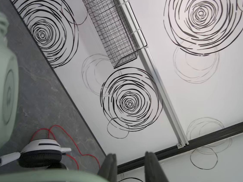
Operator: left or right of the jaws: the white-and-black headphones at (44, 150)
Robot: left
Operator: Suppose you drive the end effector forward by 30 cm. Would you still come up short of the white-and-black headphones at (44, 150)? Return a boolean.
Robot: False
